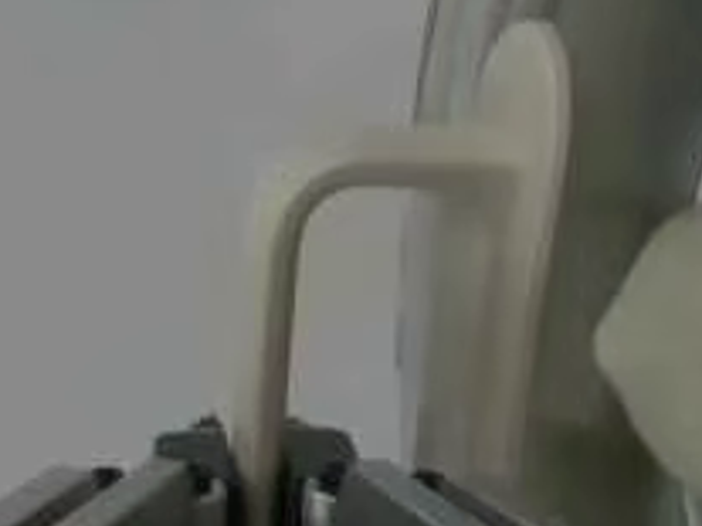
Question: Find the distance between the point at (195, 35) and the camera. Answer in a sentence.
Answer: It's roughly 0.467 m from the lens.

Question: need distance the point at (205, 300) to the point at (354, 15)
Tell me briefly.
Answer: Estimated: 0.141 m.

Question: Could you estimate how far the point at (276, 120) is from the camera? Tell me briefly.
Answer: About 0.483 m from the camera.

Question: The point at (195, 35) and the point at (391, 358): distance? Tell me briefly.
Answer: Roughly 0.172 m.

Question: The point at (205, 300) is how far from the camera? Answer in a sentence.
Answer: The depth is 0.496 m.

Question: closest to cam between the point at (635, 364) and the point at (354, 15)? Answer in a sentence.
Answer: It looks like the point at (635, 364) is nearer.

